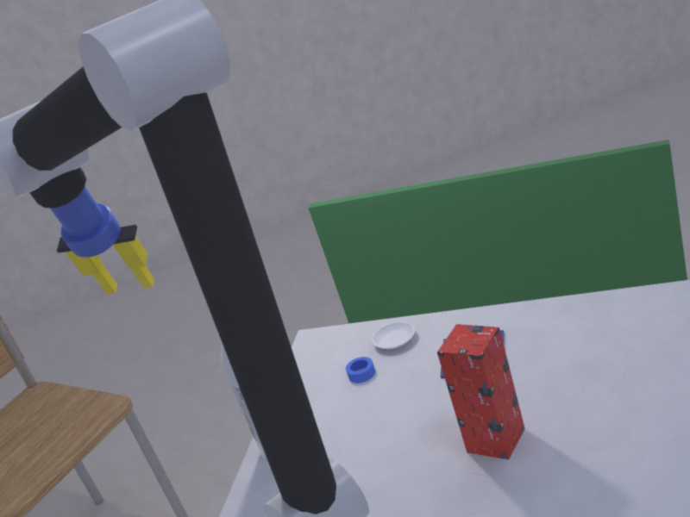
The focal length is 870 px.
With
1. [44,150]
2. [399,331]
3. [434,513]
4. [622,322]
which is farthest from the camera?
[399,331]

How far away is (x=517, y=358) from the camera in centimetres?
140.4

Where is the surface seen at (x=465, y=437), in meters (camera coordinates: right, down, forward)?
(0.171, 0.254, 1.233)

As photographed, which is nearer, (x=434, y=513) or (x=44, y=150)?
(x=44, y=150)

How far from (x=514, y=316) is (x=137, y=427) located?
3.891 ft

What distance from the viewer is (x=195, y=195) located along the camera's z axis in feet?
2.594

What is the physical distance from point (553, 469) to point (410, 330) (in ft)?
1.442

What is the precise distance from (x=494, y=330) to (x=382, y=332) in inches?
16.69

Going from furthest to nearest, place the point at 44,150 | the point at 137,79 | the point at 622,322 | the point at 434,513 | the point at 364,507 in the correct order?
the point at 622,322 > the point at 434,513 > the point at 364,507 > the point at 44,150 > the point at 137,79

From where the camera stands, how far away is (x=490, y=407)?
1.174 metres

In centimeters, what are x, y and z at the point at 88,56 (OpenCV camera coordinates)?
(-21.8, -17.2, 73.8)

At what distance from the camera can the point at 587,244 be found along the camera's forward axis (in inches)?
69.61

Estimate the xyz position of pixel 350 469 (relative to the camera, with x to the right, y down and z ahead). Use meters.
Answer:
(0.008, 0.314, 1.293)

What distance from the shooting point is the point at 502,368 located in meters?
1.187

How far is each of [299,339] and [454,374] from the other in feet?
1.745

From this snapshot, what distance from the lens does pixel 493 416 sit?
118.0 centimetres

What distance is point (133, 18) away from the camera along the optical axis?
0.722m

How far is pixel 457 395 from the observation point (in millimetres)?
1193

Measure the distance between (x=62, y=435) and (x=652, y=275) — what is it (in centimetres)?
146.6

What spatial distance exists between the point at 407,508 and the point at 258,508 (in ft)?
0.760

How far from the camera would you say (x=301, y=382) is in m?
0.954

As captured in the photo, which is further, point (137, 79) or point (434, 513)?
point (434, 513)
